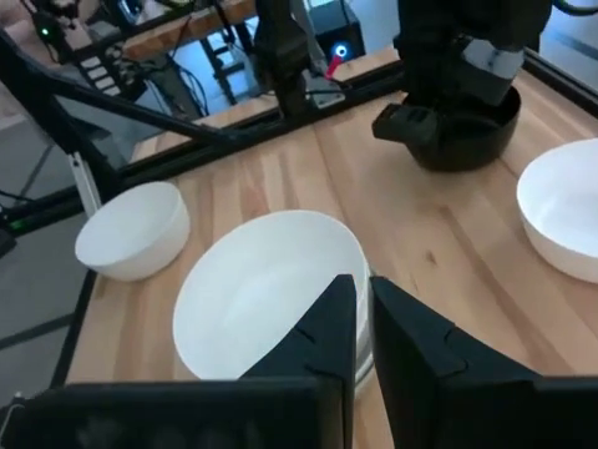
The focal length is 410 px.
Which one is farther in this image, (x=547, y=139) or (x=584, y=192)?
(x=547, y=139)

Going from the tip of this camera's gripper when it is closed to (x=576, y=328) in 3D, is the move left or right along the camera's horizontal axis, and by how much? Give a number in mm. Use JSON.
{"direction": "right", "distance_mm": 222}

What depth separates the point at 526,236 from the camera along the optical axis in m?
0.413

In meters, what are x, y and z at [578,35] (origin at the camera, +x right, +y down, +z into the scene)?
(1.591, -1.075, 2.166)

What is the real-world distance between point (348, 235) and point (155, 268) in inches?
13.13

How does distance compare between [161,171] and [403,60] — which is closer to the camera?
[403,60]

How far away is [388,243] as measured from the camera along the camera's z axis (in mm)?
473

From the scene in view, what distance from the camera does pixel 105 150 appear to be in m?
0.736

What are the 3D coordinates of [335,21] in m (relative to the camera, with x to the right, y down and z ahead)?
(0.191, -1.034, 2.056)

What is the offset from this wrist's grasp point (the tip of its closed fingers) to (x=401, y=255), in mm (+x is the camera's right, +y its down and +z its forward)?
(98, 16, 346)

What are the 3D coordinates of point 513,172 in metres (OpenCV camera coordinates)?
(0.265, -0.064, 0.480)

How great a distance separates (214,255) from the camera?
0.357m

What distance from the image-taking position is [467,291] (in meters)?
0.395

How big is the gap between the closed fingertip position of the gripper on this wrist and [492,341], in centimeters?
30.2

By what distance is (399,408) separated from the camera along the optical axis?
79 mm

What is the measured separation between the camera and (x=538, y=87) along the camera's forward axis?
0.578 meters

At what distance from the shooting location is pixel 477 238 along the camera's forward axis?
0.433 m

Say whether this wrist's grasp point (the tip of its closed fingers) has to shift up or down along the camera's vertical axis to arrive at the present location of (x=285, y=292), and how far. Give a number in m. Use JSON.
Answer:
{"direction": "down", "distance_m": 0.042}

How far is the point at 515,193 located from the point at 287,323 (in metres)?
0.309

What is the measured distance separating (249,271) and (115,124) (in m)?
0.524

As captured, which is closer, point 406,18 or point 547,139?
point 406,18

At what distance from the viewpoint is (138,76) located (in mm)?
1796

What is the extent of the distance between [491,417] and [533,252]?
0.414 m

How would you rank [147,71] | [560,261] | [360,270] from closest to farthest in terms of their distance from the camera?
[360,270]
[560,261]
[147,71]

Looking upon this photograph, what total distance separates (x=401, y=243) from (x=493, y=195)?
126 mm

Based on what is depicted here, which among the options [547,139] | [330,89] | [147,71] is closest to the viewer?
[547,139]

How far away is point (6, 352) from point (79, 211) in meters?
1.519
